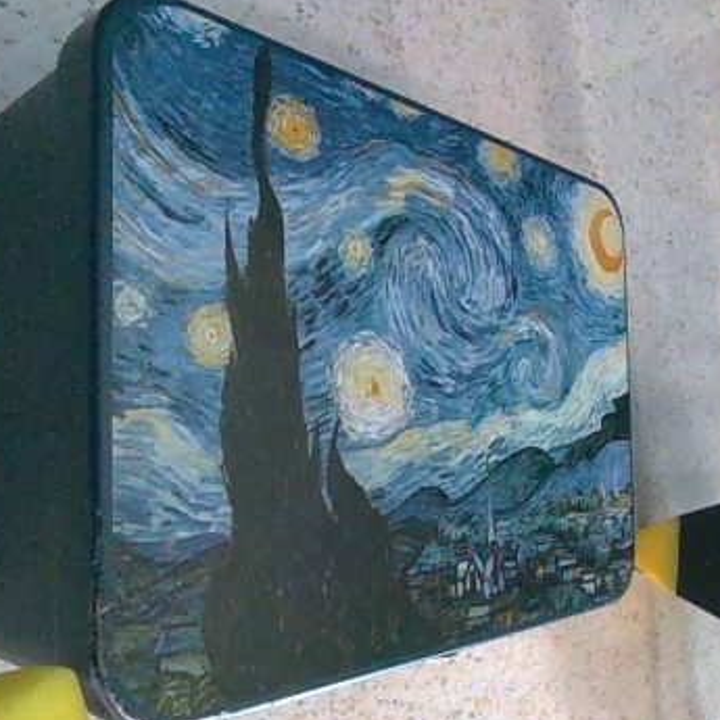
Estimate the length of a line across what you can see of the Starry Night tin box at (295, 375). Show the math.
True size ≈ 12.6 cm
Opposite edges: (295, 53), (295, 693)
Apparent size = 693 - 53 = 640 px
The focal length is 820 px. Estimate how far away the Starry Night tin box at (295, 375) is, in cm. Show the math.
Distance from the camera = focal length * true size / apparent size = 820 * 12.6 / 640 = 16.1 cm
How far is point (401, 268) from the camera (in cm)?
18.2
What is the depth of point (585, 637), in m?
0.37
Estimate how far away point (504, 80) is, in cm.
34.5
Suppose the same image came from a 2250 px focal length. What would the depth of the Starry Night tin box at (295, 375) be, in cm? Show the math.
Distance from the camera = focal length * true size / apparent size = 2250 * 12.6 / 640 = 44.3 cm
